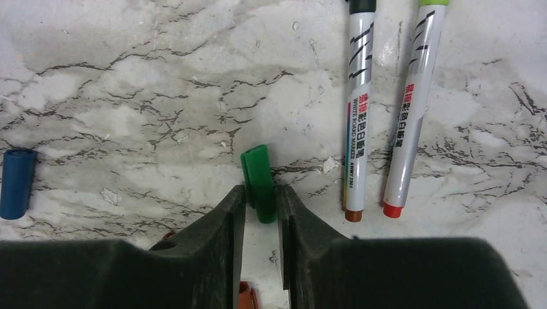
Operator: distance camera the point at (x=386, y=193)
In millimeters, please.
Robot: 145 mm
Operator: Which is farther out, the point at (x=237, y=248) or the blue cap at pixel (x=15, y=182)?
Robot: the blue cap at pixel (x=15, y=182)
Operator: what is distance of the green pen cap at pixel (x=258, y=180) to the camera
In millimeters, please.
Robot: 142 mm
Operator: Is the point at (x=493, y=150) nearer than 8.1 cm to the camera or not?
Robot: no
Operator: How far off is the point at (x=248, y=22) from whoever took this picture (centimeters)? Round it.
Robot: 13 cm
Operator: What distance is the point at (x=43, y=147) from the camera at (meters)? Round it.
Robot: 0.15 m
